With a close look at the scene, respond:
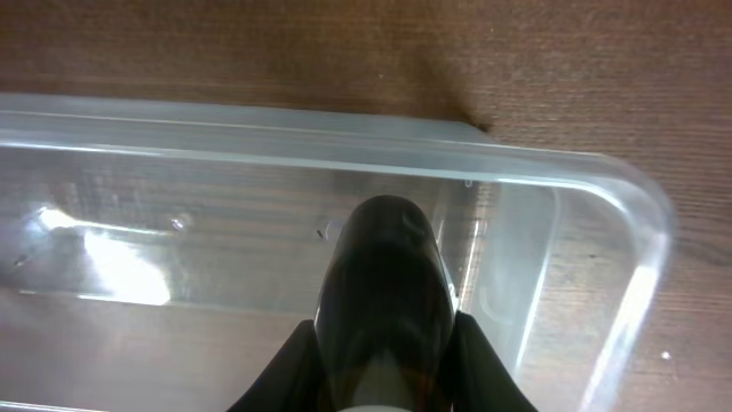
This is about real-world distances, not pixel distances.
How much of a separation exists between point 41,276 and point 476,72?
0.258 metres

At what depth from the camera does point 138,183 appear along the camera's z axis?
0.607 ft

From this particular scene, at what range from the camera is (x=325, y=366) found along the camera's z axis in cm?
7.6

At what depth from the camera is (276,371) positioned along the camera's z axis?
0.219ft

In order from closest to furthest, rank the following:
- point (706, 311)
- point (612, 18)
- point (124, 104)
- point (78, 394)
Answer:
point (612, 18) < point (124, 104) < point (706, 311) < point (78, 394)

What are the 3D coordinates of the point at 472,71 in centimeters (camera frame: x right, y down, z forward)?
(4.7, -5.6, 15.7)

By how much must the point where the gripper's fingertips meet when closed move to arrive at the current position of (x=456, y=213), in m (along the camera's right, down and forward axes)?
(0.046, -0.031, 0.086)

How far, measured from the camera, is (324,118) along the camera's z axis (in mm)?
166

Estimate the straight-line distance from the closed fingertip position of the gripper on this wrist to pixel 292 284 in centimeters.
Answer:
11.4

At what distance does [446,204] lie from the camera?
7.06 inches

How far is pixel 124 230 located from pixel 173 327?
6.6cm

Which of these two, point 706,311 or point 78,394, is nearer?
point 706,311

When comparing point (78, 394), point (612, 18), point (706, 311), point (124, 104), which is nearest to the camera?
point (612, 18)

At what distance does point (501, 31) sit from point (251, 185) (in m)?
0.131

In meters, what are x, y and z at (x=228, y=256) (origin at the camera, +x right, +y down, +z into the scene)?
(-0.072, 0.028, 0.198)

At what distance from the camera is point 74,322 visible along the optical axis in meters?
0.223

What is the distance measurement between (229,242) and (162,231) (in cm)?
3.6

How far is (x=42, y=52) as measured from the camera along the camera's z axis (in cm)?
16.5

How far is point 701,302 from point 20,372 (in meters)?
0.411

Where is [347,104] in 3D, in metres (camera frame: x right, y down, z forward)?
(-0.007, -0.044, 0.165)

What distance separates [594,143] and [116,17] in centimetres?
21.6

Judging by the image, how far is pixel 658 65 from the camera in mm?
152

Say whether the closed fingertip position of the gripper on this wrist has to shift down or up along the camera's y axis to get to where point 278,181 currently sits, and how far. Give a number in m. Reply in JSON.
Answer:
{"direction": "up", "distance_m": 0.046}

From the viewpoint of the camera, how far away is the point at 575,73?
0.155 meters

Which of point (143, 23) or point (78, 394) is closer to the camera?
point (143, 23)

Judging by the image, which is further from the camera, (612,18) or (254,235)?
(254,235)

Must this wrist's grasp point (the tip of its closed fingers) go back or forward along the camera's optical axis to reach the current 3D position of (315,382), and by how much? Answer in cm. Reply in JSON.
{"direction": "back", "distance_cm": 1.8}
